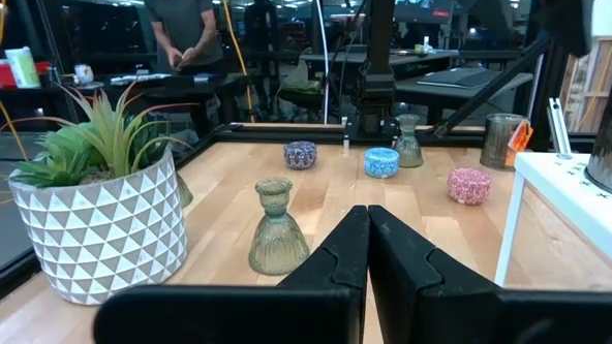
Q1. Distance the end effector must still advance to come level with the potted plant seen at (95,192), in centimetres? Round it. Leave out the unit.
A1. 16

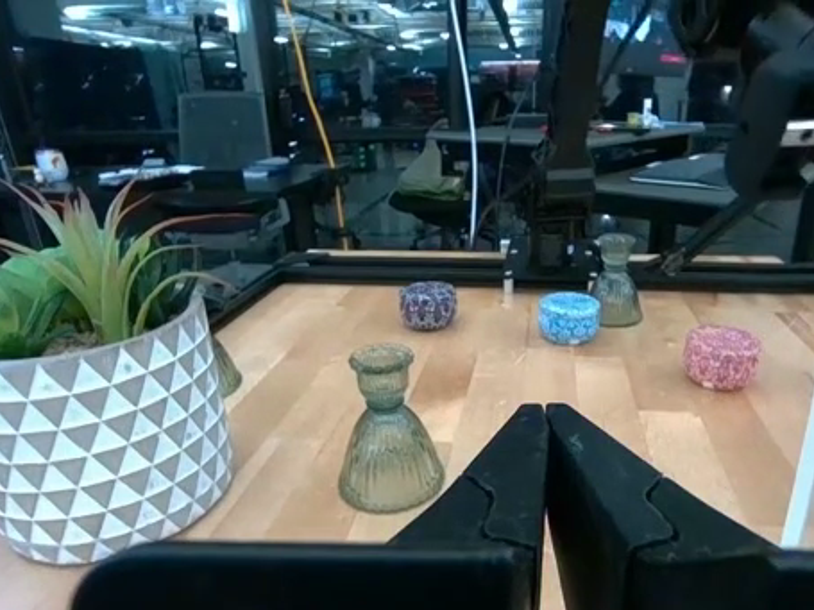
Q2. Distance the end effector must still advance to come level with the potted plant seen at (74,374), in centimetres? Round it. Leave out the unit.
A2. 16

